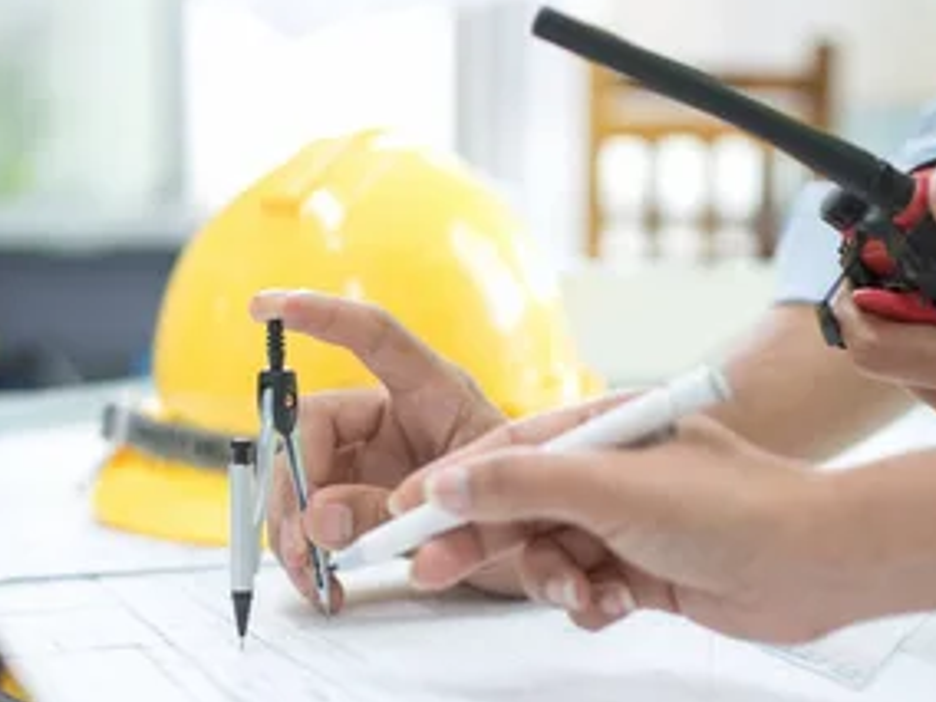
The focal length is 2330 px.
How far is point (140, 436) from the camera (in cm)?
118.4
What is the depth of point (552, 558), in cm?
80.6
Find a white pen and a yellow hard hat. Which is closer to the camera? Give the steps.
White pen: pixel (571, 439), depth ~ 78.9 cm
Yellow hard hat: pixel (344, 252), depth ~ 114.7 cm
Depths: 78.9 < 114.7
Closer to the camera: white pen
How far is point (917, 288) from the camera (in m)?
0.893
